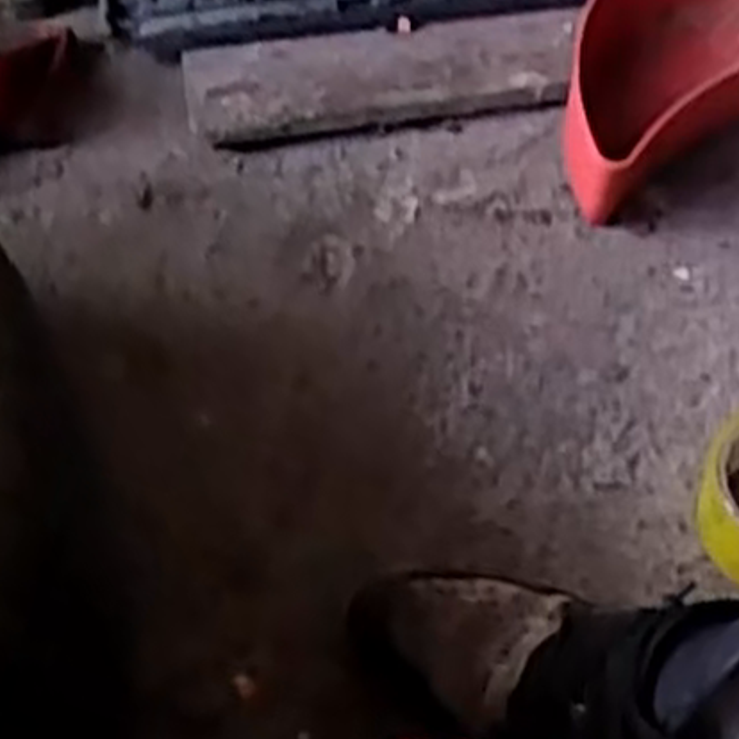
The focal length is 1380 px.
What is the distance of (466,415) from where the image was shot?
737 mm

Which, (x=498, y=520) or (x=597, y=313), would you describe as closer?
(x=498, y=520)

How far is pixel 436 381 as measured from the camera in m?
0.75

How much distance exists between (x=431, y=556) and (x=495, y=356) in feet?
0.42

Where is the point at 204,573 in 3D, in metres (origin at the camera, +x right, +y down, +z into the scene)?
(-0.082, 0.102, 0.692)

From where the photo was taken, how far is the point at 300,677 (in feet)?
2.09

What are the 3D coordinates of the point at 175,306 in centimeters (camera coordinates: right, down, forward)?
(-10.9, -3.6, 78.5)

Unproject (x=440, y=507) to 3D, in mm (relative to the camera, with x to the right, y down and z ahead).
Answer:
(36, 71, 705)

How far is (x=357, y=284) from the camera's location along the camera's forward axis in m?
0.80

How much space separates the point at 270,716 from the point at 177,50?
1.468ft

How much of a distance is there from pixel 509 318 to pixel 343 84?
19.1 cm

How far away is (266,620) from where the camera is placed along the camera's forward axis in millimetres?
674

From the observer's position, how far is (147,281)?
79.3cm

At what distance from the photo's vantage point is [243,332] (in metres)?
0.78

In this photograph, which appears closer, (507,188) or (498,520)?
(498,520)

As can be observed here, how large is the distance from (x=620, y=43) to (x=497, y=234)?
0.495 feet

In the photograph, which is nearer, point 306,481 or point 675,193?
point 306,481

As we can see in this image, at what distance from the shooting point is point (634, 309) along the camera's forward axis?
782mm

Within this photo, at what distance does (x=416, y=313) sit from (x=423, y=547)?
0.488ft

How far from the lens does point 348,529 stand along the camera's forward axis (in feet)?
2.32

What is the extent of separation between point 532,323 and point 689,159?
0.509 ft
